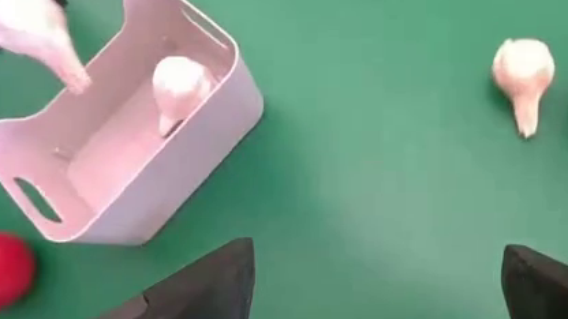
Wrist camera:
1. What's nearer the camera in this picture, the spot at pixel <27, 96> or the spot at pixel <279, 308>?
spot at pixel <279, 308>
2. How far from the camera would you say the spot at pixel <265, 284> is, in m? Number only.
0.351
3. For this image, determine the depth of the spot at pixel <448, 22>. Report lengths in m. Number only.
0.379
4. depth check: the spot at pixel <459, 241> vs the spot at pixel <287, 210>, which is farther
spot at pixel <287, 210>
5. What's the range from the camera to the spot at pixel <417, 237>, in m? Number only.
0.326
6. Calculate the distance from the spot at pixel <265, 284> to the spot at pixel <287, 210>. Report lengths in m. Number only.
0.061
